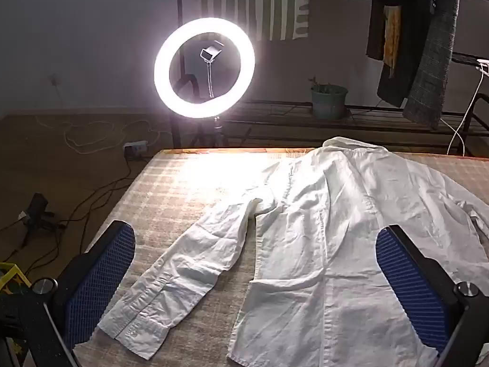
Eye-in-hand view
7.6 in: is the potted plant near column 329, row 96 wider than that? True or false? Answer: False.
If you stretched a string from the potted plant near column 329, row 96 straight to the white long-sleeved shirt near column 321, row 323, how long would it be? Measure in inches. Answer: Roughly 38 in in a straight line.
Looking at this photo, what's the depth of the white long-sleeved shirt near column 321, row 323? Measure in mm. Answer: Approximately 345 mm.
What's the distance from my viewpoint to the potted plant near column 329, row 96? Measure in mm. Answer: 1172 mm or so.
